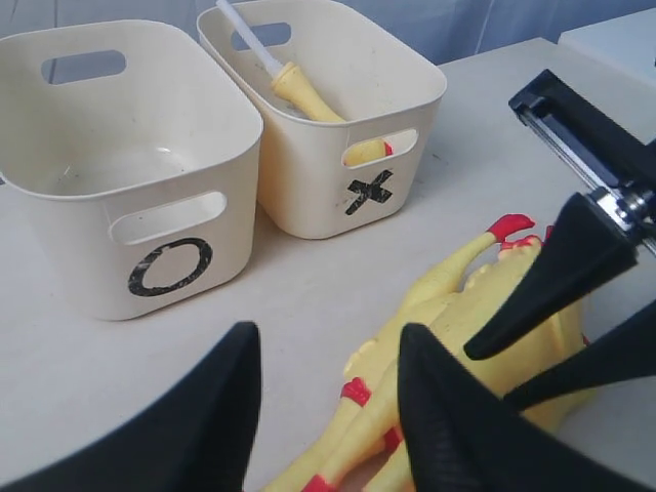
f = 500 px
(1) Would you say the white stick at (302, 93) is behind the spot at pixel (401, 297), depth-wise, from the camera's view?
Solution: Yes.
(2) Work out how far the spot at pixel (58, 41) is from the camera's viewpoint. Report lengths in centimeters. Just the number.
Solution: 46.9
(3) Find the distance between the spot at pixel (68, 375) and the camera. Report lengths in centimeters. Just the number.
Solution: 37.4
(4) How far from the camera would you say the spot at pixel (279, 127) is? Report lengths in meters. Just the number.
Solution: 0.413
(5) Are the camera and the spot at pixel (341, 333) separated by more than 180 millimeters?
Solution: Yes.
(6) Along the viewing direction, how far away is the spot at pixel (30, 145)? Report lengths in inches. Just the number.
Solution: 19.2
